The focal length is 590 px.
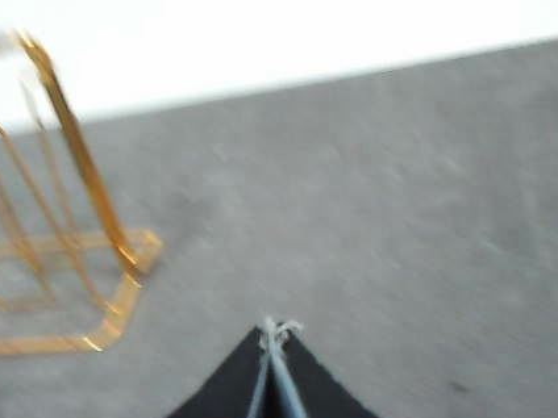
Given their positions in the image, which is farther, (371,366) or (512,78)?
(512,78)

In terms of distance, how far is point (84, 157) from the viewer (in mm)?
366

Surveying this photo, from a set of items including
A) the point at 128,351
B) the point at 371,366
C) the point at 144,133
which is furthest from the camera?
the point at 144,133

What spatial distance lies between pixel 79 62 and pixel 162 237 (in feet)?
1.241

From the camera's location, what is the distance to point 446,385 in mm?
288

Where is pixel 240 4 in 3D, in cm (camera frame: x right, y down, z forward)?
(-4.6, -24.3, 71.2)

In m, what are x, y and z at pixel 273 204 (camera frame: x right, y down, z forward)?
(-0.005, -0.004, 0.488)

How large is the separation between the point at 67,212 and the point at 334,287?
27.0 centimetres

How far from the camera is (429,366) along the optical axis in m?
0.301

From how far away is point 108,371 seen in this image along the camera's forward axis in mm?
346

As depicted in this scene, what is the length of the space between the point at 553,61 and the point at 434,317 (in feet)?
1.434

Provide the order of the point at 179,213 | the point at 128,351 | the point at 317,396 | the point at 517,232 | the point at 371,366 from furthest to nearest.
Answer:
the point at 179,213 > the point at 517,232 > the point at 128,351 > the point at 371,366 > the point at 317,396

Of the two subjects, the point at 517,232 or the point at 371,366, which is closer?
the point at 371,366

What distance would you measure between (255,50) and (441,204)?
1.269 ft

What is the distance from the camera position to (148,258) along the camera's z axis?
0.450 meters

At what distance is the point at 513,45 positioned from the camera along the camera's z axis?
71.8 cm

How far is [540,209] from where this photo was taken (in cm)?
40.4

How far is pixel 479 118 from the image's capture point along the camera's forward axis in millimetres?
554

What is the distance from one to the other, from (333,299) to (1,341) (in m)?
0.222

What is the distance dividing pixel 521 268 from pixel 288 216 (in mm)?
180

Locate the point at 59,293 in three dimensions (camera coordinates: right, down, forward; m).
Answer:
(-0.160, 0.062, 0.432)

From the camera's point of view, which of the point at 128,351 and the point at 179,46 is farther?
the point at 179,46

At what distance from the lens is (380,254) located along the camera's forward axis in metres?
0.396
